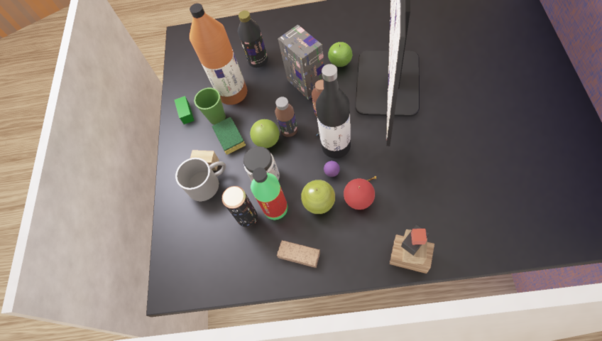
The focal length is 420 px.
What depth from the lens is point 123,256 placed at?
1.16m

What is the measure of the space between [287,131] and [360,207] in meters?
0.29

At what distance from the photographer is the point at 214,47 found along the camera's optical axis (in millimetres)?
994

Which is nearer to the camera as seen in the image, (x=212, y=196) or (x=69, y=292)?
(x=69, y=292)

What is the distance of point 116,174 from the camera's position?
1.18 metres

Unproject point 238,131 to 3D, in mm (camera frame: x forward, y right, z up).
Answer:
(1118, -167, 104)

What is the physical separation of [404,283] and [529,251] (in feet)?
0.94

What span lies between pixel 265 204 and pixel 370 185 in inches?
9.78

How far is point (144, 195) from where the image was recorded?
4.398 ft

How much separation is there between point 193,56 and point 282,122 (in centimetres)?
43.8

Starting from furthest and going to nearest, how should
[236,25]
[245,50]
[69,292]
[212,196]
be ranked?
[236,25], [245,50], [212,196], [69,292]

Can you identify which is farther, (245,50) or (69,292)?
(245,50)

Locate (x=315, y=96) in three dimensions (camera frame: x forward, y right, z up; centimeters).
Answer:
(106.2, 3.7, 18.9)

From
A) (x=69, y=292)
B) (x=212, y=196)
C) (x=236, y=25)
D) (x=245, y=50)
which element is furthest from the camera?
(x=236, y=25)

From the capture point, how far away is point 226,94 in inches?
45.37

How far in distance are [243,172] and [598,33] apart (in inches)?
36.78

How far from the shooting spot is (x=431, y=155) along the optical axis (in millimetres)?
1048

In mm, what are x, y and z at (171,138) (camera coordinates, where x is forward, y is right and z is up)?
(1166, -363, 88)

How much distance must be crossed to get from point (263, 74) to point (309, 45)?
237 mm

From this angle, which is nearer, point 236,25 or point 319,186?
point 319,186

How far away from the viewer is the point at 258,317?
175.9cm

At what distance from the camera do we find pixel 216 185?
1.07m

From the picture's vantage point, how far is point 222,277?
3.193ft
